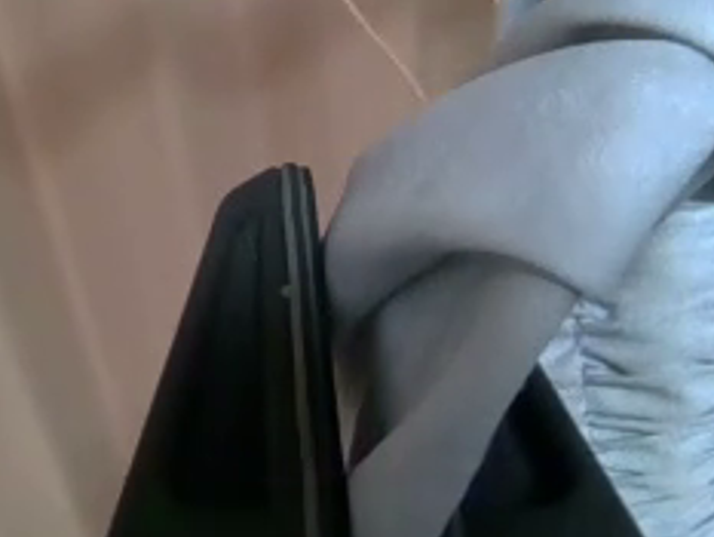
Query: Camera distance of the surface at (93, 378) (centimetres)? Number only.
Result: 85.1
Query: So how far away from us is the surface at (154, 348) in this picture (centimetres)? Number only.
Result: 87.2
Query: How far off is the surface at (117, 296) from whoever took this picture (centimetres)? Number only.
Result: 82.6
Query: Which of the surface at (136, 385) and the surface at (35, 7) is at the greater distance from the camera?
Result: surface at (136, 385)
